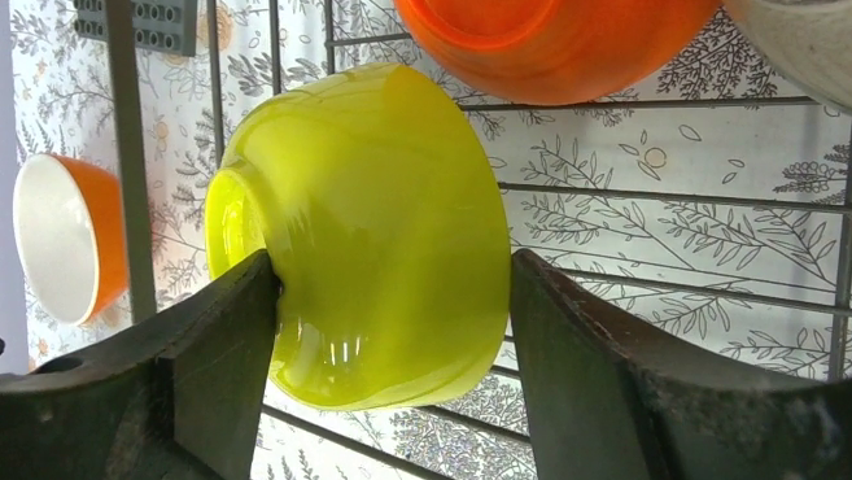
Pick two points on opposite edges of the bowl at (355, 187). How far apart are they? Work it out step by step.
True size: about 8.9 cm
Edge pixels: (312, 83), (404, 405)
Apparent size = sqrt((404 - 312)^2 + (405 - 83)^2) = 335 px
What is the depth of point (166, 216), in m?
0.389
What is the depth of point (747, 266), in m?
0.191
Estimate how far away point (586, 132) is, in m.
0.216
